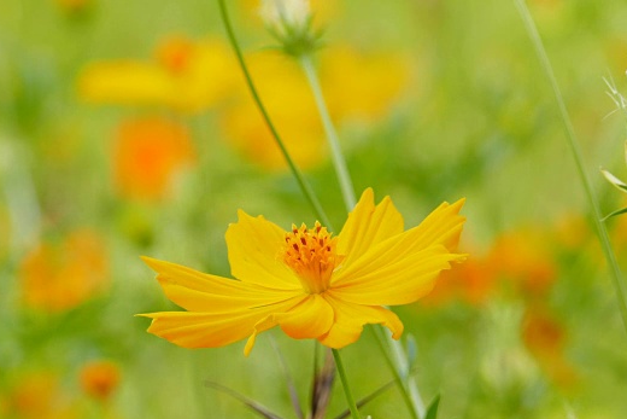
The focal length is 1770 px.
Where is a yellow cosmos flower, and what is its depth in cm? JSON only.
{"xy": [310, 278], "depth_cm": 30.8}
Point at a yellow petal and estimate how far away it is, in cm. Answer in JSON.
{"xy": [214, 325], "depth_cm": 28.7}
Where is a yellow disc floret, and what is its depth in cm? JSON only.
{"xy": [311, 256], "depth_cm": 30.9}
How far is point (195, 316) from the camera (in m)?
0.287
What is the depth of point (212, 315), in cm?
28.9
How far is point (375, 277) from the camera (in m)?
0.296
